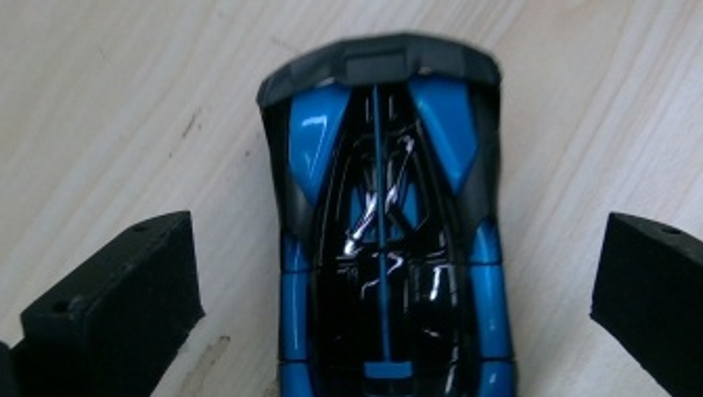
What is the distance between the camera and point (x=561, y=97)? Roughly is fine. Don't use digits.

One hundred fifty millimetres

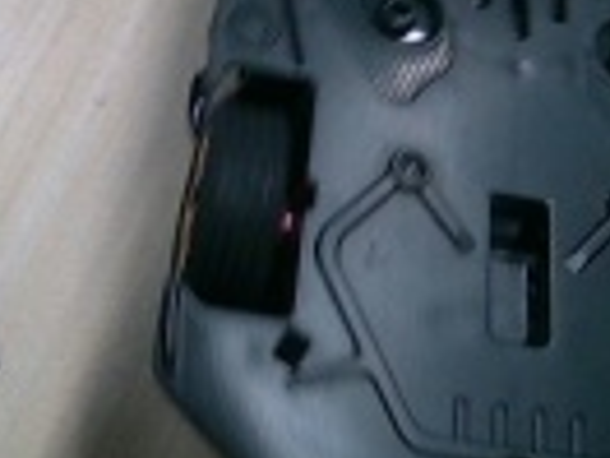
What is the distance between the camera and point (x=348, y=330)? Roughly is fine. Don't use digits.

Eighty-seven millimetres

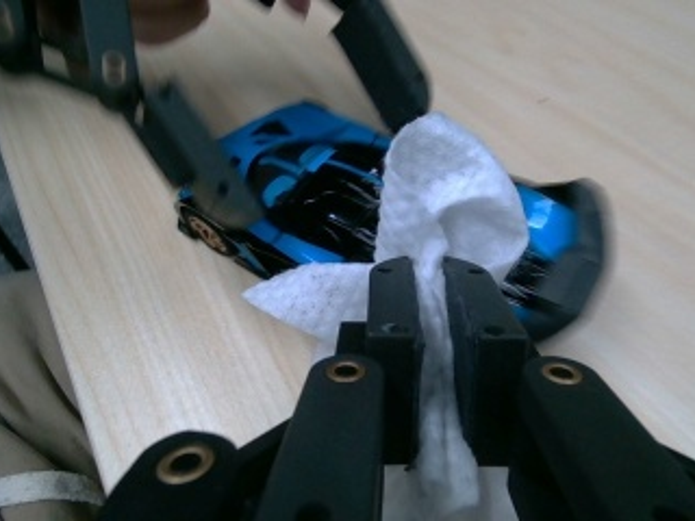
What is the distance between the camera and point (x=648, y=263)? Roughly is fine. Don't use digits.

One hundred fifty-six millimetres

